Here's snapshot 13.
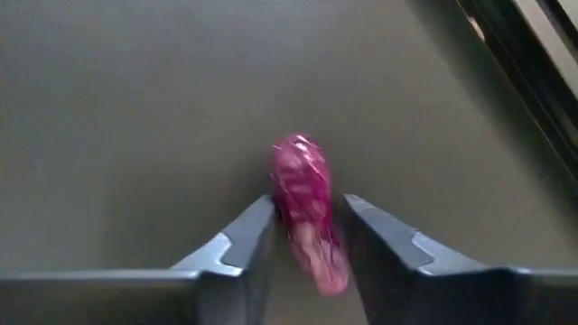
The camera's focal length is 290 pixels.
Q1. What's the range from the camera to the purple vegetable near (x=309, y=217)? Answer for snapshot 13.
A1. 9.5 cm

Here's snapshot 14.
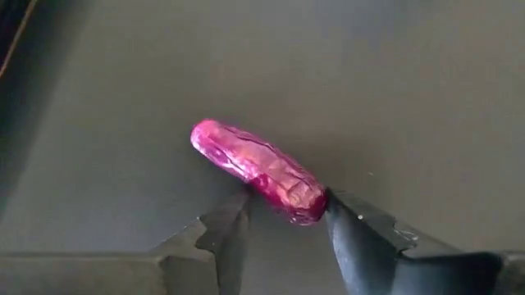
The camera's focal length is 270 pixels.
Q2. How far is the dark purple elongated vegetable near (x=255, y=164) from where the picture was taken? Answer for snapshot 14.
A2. 9.5 cm

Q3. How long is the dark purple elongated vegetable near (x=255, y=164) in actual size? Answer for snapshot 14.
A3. 5.7 cm

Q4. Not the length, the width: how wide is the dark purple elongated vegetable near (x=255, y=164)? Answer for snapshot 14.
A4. 1.6 cm

